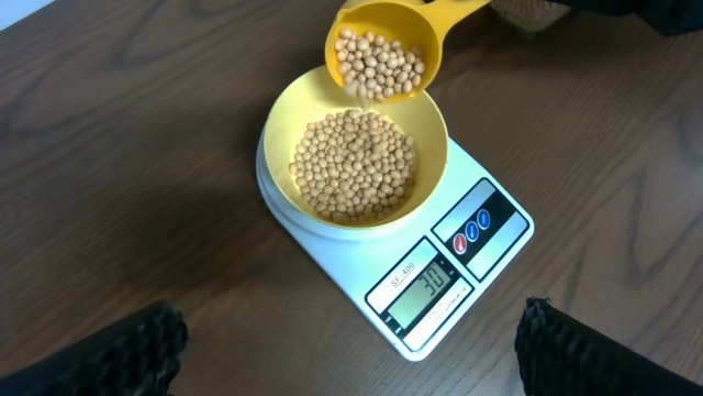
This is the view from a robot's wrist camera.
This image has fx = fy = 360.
I want to know how far the soybeans located at x=352, y=165 is from the camera. Don't use digits.
Twenty-eight centimetres
Would the tool's pointing direction hit within 1 centimetre of the soybeans located at x=352, y=165? True or false?
False
